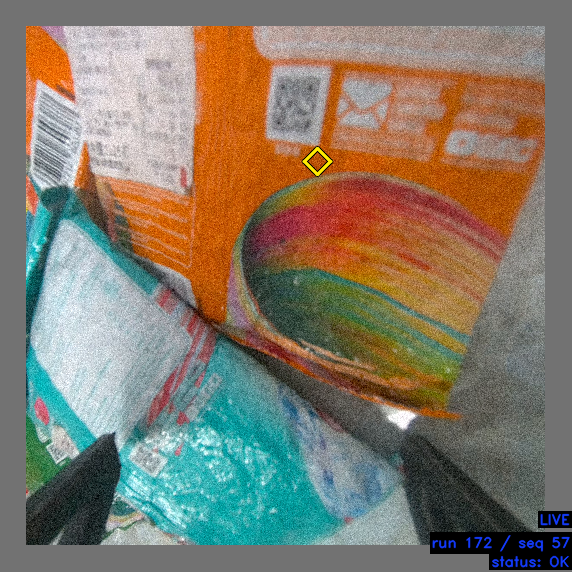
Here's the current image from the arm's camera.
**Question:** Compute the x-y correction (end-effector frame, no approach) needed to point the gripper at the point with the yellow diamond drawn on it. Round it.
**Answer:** Right by 0 inches; up by 3 inches.

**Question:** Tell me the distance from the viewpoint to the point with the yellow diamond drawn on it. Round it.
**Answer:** 2 inches.

